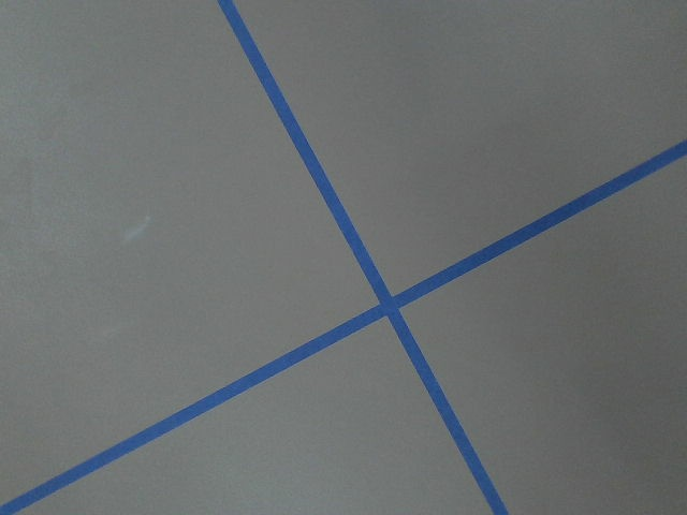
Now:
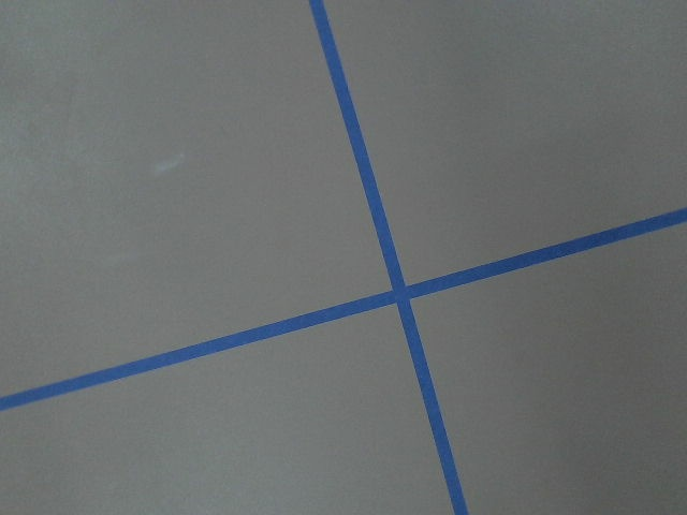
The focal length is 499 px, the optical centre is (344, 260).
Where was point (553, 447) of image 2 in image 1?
[570, 422]
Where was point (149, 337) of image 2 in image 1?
[155, 400]
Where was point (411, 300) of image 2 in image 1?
[401, 309]
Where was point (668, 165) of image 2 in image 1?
[620, 124]
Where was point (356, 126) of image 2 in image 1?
[310, 152]
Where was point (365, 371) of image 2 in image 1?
[371, 388]
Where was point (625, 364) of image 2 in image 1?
[622, 325]
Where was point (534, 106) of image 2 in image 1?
[477, 96]
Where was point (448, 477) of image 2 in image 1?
[475, 473]
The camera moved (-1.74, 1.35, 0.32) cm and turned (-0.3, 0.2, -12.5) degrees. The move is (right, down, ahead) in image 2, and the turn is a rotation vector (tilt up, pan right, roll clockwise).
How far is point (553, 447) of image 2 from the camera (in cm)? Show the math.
Match in image 1: (570, 422)
Lens distortion: small
Corrected for the turn = (570, 422) rotated by (0.3, -0.2, 12.5) degrees = (528, 464)
Disparity in x = 528 - 553 = -25 px
Pixels from centre = 528 - 344 = 184 px
Depth = (focal length * move right - pixels from centre * move ahead) / disparity = (499 * (-1.74) - 184 * 0.32) / (-25) = (-868.26 - 58.88) / (-25) = -927.14 / (-25) = 37.1 cm
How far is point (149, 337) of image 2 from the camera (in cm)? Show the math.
Match in image 1: (155, 400)
Lens distortion: small
Corrected for the turn = (155, 400) rotated by (0.3, -0.2, 12.5) degrees = (128, 353)
Disparity in x = 128 - 149 = -21 px
Pixels from centre = 128 - 344 = -216 px
Depth = (focal length * move right - pixels from centre * move ahead) / disparity = (499 * (-1.74) - (-216) * 0.32) / (-21) = (-868.26 - (-69.12)) / (-21) = -799.14 / (-21) = 38.1 cm
